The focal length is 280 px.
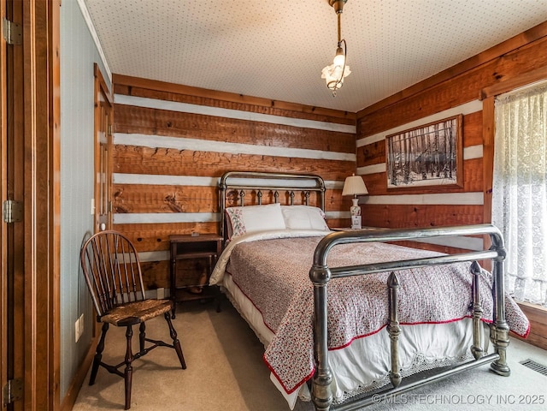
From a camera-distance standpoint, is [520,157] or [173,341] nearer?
[173,341]

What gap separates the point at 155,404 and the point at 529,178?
303cm

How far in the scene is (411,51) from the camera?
257 centimetres

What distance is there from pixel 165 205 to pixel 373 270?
2543 millimetres

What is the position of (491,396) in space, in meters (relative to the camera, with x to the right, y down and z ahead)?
(1.22, 1.06, 1.59)

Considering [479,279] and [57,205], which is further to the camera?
[479,279]

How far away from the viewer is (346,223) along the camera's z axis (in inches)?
165

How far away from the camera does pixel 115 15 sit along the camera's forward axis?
2.10 meters

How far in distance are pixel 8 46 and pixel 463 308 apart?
2609 millimetres

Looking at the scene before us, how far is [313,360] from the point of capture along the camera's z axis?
1.22m

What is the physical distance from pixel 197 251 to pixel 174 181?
0.84m

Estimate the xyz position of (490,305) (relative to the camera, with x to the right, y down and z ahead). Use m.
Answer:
(1.30, 0.60, 1.71)

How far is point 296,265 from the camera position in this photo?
1.73 metres

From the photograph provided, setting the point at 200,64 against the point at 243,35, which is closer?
the point at 243,35

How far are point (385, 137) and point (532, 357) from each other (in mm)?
2631

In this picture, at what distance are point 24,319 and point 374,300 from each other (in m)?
1.59

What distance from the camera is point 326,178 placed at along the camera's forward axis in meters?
4.05

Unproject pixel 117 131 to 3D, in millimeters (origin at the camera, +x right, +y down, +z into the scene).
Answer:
(-1670, -791, 3041)

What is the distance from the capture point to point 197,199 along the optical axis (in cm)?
334

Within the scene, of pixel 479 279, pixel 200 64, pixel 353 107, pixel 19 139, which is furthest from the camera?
pixel 353 107

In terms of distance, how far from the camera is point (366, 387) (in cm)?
142

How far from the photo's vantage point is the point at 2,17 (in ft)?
3.92

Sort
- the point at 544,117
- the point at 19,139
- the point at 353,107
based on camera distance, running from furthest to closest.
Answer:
the point at 353,107 > the point at 544,117 > the point at 19,139
